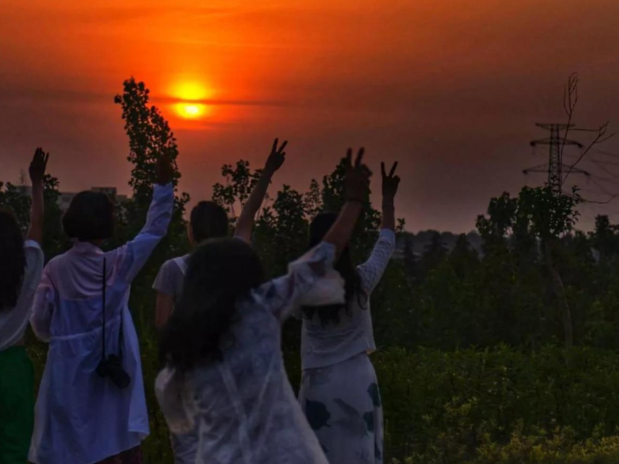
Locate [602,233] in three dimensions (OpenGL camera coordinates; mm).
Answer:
(6442, -24, -35202)

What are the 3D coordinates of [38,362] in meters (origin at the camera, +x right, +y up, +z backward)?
(-2.64, -1.27, -15.22)

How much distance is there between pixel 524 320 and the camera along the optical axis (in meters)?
25.0

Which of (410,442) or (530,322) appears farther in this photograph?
(530,322)

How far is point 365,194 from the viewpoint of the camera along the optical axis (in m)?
6.37

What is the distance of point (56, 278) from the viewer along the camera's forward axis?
8.86 meters

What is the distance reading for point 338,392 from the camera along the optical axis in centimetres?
867

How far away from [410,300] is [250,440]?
1822 centimetres

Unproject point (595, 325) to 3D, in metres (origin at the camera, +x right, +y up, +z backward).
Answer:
(4.40, -1.44, -24.76)

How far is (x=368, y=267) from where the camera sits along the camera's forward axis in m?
8.66

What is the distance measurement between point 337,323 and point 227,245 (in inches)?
109

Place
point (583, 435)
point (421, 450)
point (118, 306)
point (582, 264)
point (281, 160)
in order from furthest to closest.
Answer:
point (582, 264) → point (583, 435) → point (421, 450) → point (118, 306) → point (281, 160)

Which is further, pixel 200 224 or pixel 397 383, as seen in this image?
pixel 397 383

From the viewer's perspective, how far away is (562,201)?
27161 millimetres

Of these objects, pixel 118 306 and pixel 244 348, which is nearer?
pixel 244 348

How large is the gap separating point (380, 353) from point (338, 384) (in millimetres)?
9093

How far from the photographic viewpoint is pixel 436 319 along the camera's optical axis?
23907 millimetres

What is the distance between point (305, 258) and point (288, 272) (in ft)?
0.33

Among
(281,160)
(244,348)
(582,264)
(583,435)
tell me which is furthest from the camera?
(582,264)

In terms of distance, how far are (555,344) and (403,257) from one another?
39.1 feet

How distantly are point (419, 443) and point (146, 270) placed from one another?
1197 centimetres

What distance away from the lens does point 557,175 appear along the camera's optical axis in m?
31.5

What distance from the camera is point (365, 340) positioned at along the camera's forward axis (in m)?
8.69
